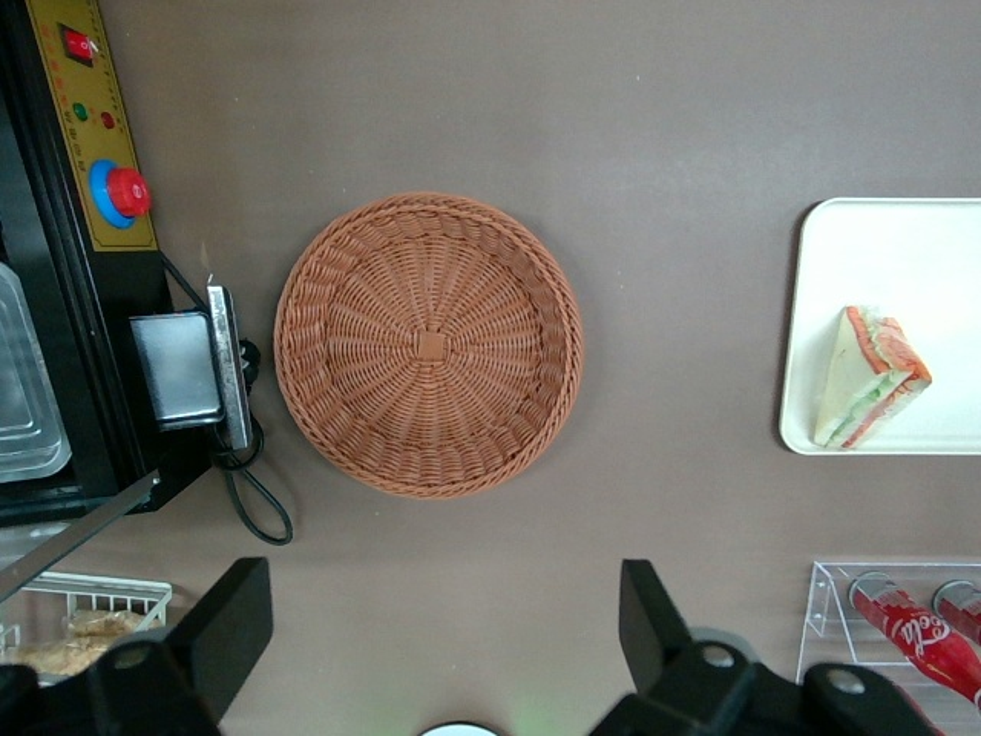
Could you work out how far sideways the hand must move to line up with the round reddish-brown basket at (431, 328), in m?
My estimate is 0.049 m left.

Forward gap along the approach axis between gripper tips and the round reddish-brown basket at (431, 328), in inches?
17.4 in.

